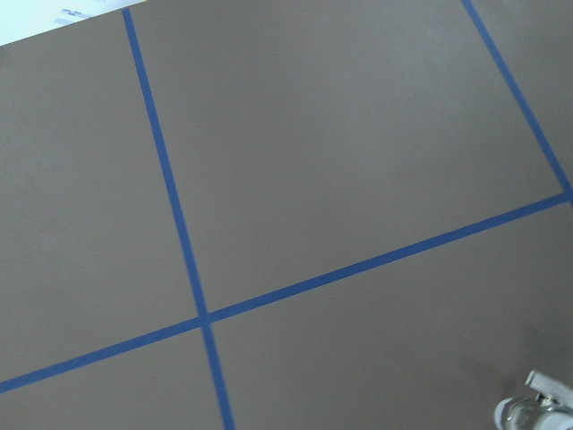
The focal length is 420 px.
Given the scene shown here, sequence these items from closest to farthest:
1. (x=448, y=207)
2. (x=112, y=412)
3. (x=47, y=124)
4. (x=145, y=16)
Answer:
(x=112, y=412)
(x=448, y=207)
(x=47, y=124)
(x=145, y=16)

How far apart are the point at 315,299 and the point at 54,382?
0.265 meters

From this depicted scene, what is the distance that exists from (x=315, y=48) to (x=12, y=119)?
1.175 feet

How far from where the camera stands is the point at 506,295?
1.346 ft

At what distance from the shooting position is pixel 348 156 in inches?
17.77

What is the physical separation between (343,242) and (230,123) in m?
0.183

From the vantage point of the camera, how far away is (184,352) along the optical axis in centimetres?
40.4

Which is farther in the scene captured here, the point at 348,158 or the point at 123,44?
the point at 123,44

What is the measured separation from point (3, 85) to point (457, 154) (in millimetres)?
527

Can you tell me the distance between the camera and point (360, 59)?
0.482 metres

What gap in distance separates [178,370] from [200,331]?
0.042 meters

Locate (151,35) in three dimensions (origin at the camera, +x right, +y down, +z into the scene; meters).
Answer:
(-0.162, -0.218, 0.499)

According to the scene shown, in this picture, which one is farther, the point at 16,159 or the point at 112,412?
the point at 16,159

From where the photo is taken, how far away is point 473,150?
450mm

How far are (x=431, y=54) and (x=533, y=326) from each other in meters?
0.313

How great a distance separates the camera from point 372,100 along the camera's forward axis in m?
0.468

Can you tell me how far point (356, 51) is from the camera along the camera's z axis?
48.5 cm

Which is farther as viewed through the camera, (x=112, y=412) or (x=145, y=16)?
(x=145, y=16)

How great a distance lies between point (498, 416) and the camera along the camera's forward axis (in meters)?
0.381

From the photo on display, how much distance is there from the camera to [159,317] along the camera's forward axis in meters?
0.413

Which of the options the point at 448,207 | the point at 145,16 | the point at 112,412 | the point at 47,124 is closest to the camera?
the point at 112,412

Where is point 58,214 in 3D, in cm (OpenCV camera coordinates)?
(-24.3, -0.2, 44.3)

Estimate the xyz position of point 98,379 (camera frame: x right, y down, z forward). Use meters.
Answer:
(-0.181, 0.157, 0.400)
